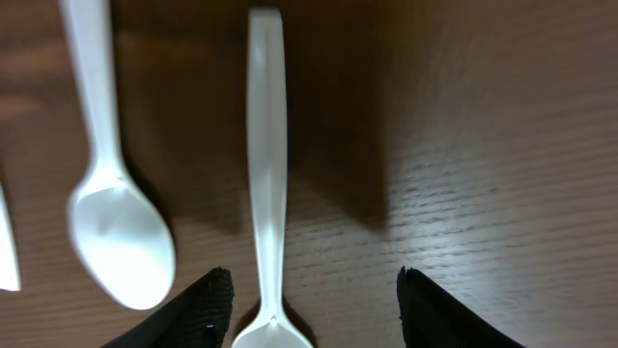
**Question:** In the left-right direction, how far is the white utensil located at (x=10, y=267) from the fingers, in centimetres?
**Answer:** Left 12.1 cm.

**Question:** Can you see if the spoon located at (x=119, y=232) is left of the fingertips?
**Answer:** Yes.

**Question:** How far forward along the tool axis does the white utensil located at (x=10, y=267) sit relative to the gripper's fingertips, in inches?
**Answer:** 1.0 in.

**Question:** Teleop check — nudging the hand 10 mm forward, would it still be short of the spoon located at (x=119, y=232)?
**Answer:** Yes.

